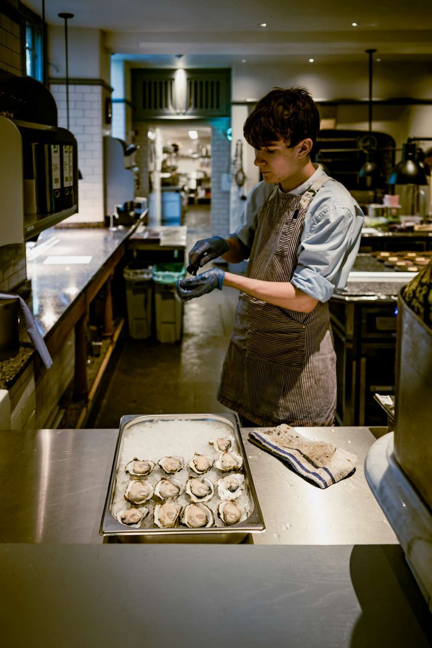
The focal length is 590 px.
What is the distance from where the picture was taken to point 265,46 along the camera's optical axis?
26.3 feet

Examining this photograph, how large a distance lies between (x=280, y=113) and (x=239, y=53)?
297 inches

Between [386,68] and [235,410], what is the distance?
8.75m

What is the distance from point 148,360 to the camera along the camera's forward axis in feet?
19.1

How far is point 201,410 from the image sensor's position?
4.49 metres

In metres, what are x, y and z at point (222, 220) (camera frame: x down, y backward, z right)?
(-1.88, -10.82, 0.12)

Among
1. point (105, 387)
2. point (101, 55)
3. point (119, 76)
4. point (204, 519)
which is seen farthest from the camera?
point (119, 76)

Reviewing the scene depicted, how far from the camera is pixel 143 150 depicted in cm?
1066

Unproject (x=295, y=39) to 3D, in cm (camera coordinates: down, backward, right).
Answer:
(-351, -735, 98)

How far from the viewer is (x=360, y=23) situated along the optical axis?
671cm

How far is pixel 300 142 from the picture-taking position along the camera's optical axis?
201 centimetres

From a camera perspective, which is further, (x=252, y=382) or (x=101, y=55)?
(x=101, y=55)

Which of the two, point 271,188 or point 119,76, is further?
point 119,76

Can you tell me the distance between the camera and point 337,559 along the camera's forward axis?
87 cm

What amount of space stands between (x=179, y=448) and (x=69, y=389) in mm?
2974

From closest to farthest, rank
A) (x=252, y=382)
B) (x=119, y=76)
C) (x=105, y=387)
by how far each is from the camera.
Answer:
(x=252, y=382) → (x=105, y=387) → (x=119, y=76)

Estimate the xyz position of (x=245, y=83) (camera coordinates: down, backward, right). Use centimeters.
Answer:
(-388, -957, 48)

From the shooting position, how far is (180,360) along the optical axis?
19.0ft

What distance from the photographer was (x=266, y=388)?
2289mm

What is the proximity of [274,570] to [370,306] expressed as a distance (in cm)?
297

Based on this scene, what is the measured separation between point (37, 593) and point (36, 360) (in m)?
1.88

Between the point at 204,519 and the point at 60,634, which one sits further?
the point at 204,519

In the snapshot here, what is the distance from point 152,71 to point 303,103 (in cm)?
878
